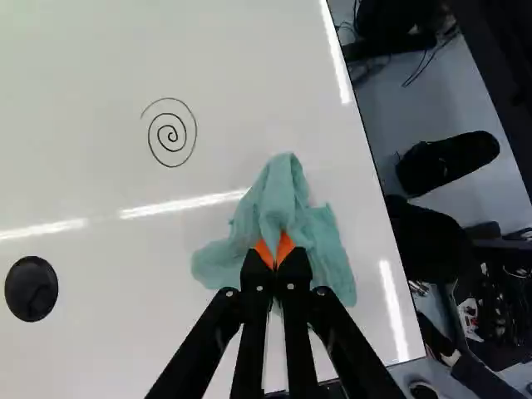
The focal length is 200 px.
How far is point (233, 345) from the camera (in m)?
0.242
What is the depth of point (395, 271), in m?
0.262
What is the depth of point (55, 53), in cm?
29.1
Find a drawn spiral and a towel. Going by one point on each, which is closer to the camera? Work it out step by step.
Drawn spiral: pixel (169, 118), depth ≈ 28.3 cm
Towel: pixel (274, 207), depth ≈ 19.4 cm
Compare the depths: 19.4 < 28.3
Answer: towel
